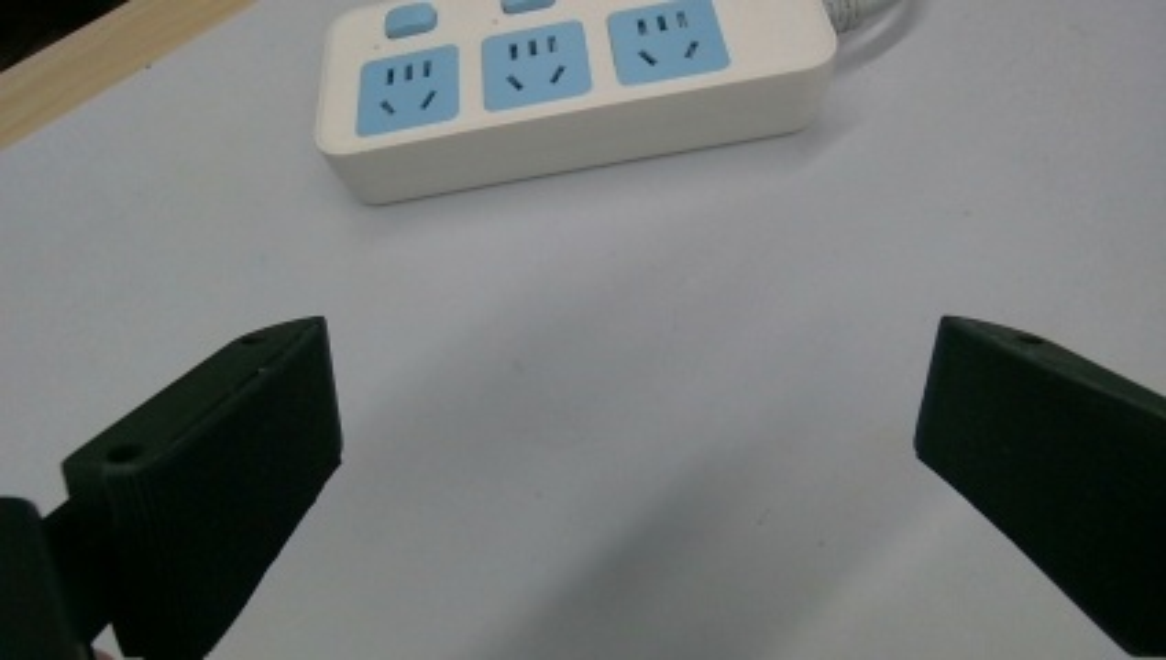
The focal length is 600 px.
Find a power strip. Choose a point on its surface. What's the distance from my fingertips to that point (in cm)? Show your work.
Where the fingertips would meet: pixel (636, 341), depth: about 11.2 cm
Power strip: pixel (482, 92), depth: about 18.9 cm
Ahead = object depth - fingertip depth = 18.9 - 11.2 = 7.7 cm
Right of the fingertips: about -4.2 cm
Down from the fingertips: about -7.8 cm
Total distance = sqrt(ahead^2 + right^2 + down^2) = sqrt(7.7^2 + (-4.2)^2 + (-7.8)^2) = 11.7 cm
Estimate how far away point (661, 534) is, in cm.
15.4
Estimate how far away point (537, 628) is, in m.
0.148
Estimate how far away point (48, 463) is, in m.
0.186
